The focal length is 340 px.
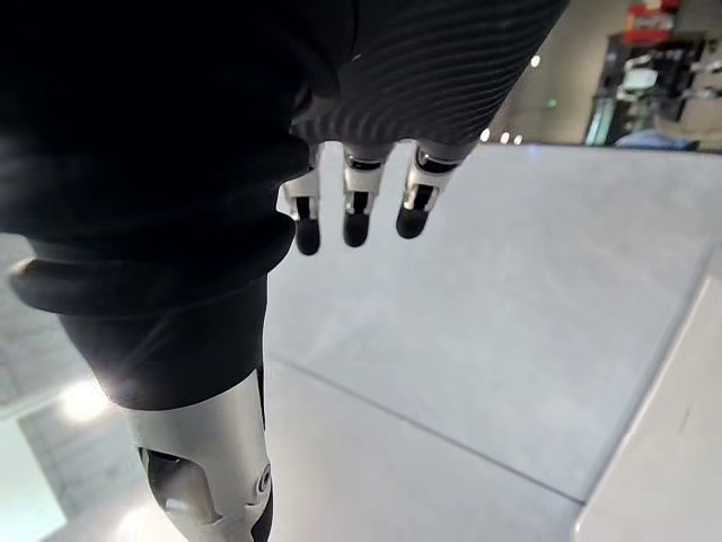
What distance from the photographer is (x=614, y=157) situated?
20.22 inches

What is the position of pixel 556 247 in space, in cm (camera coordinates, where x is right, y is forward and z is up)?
(35.6, 59.1, 6.6)

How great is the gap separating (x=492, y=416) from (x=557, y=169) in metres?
0.514

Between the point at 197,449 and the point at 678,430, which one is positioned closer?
the point at 197,449

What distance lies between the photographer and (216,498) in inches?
2.89

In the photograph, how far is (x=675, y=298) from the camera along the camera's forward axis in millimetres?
515

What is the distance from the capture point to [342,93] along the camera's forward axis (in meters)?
0.068

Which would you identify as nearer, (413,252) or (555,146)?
(555,146)

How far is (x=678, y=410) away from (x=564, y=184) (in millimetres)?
357

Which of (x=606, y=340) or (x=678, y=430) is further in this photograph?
(x=606, y=340)

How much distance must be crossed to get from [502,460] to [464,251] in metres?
0.476

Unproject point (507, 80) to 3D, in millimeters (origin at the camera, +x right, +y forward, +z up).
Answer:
(33, 71, 43)

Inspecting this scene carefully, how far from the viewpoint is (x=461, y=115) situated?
79mm

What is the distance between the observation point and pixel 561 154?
0.553 m

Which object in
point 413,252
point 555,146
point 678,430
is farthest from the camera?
point 413,252

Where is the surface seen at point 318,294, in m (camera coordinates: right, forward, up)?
(-0.091, 0.972, -0.024)

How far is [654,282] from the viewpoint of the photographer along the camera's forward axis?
0.524 meters

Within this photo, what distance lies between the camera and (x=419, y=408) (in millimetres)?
869

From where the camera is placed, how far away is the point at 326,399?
1100 mm

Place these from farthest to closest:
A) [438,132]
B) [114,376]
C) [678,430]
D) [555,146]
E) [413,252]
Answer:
[413,252] → [555,146] → [678,430] → [438,132] → [114,376]

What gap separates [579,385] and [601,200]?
1.093 ft

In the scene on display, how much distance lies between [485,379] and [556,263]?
28.8 centimetres

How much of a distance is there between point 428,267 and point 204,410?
0.709 metres
